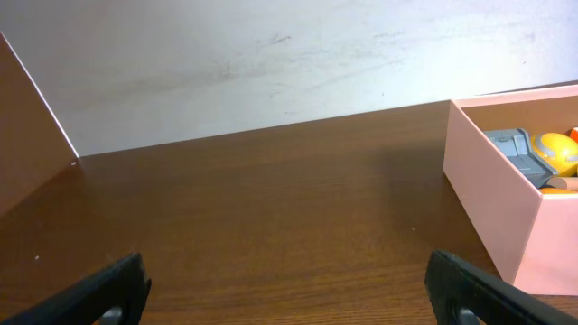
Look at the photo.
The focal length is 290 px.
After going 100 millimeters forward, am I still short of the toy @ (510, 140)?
yes
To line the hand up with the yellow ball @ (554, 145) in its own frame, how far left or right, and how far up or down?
The alignment correction needed for the yellow ball @ (554, 145) in the gripper's frame is 28.3 centimeters right and 4.7 centimeters down.
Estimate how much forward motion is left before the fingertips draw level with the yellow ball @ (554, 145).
To be level with the yellow ball @ (554, 145), the gripper must still advance 21.6 centimeters.
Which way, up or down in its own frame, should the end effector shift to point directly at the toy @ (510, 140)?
For pointing at the toy @ (510, 140), the required vertical shift in the gripper frame is down.
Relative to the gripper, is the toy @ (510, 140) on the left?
no
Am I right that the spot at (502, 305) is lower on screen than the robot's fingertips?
Yes.
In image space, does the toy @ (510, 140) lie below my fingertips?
No.
